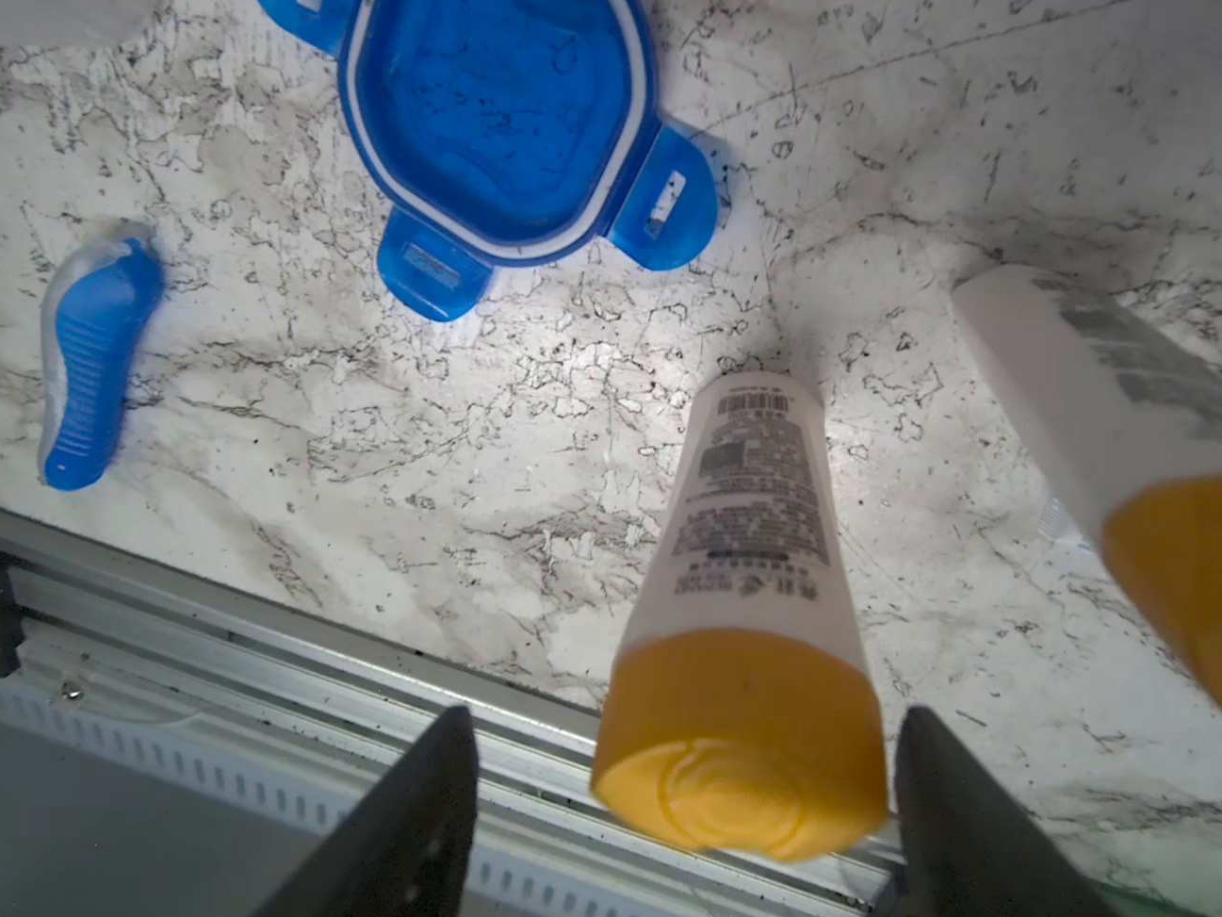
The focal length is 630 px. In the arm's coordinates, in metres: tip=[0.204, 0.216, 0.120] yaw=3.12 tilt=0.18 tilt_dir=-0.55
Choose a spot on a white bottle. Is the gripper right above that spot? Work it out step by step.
White bottle: pixel (738, 508)
Spot straight below the gripper: (694, 750)
Gap right in the image ≈ 0.002 m
Gap up in the image ≈ 0.017 m
Image right, in the arm's axes = (cos(yaw), sin(yaw)) = (cos(3.12), sin(3.12)) = (-1.000, 0.022)
Image up, in the arm's axes = (-sin(yaw), cos(yaw)) = (-0.022, -1.000)
Move = gap right × image right + gap up × image up = 0.002 × (-1.000, 0.022) + 0.017 × (-0.022, -1.000) = (-0.002, -0.017) m
Goal = tip + move = (0.204, 0.216) + (-0.002, -0.017) = (0.202, 0.199) m
Length of the move = √((-0.002)² + (-0.017)²) = 0.017 m
Lined up (within 0.02 m)? 0.017 < 0.02, so yes
